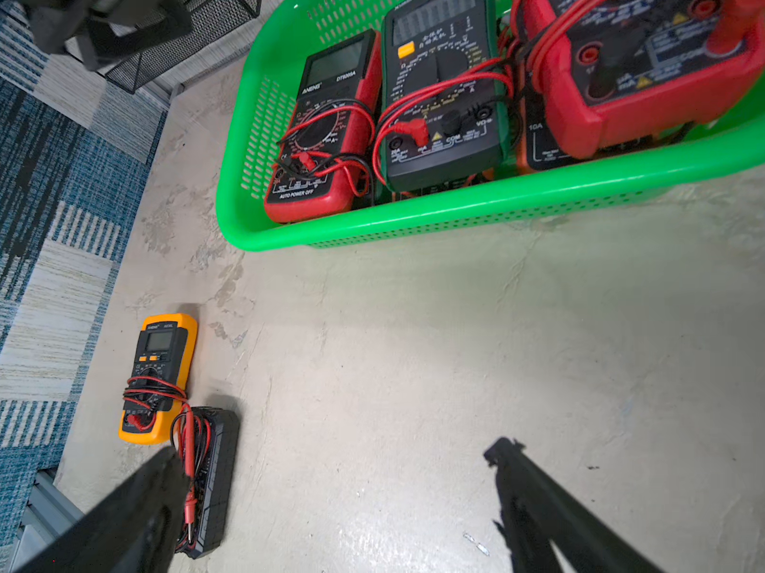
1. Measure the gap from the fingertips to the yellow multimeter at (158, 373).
It's 0.363 m.
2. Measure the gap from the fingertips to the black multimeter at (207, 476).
It's 0.279 m.
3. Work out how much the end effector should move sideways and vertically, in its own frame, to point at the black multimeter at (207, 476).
You'd move 0.127 m left and 0.207 m down.
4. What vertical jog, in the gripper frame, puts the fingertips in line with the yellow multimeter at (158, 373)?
Go 0.172 m down.
